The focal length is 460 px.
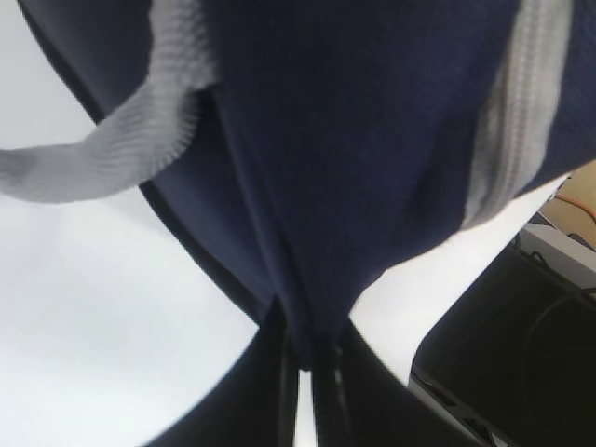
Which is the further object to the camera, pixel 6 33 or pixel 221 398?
pixel 6 33

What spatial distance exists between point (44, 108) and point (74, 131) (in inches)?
0.68

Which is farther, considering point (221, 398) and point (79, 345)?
point (79, 345)

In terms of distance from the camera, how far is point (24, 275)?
0.243m

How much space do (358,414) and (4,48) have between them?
0.245m

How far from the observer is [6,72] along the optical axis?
0.228 meters

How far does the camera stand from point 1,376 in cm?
24.8

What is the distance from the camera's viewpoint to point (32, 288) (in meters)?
0.244

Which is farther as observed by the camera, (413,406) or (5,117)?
(5,117)

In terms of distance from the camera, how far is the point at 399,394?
7.4 centimetres

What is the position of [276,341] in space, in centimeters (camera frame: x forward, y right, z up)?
(9.1, -0.4, -2.6)

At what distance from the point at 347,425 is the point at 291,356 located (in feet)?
0.080

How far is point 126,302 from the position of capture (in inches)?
10.09

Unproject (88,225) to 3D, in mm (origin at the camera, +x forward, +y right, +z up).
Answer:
(246, -111, -9)

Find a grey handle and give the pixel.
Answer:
(113, 154)

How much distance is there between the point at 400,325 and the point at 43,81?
27.0cm

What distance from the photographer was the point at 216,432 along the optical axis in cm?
6.2

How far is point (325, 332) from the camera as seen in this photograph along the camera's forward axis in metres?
0.093
